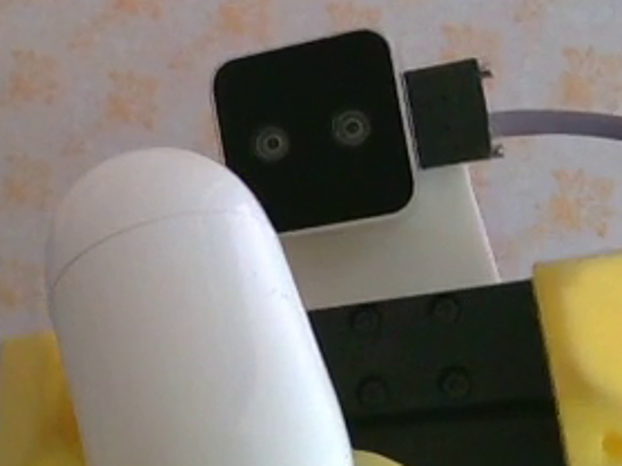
In this image, the depth of the point at (319,282) is roughly 0.196 meters.
When the point at (620,435) and the point at (259,197) are compared by camera distance, the farther is the point at (259,197).
The camera's distance to the point at (266,21) is greater than its distance to the point at (384,257) by 0.529 meters.
